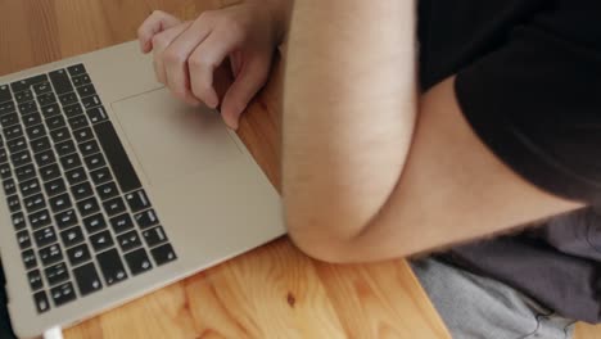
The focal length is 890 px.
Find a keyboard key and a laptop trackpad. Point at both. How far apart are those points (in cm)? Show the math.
Keyboard key: at (117, 157), depth ≈ 88.8 cm
Laptop trackpad: at (172, 136), depth ≈ 91.3 cm
Offset in the image plane ≈ 5.6 cm
Depth offset = 91.3 − 88.8 = 2.5 cm
Straight-line distance = √(offset in the image plane² + depth offset²) = √(5.6² + 2.5²) = 6.1 cm
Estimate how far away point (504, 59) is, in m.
0.738
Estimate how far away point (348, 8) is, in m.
0.714
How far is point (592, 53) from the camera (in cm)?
69.7
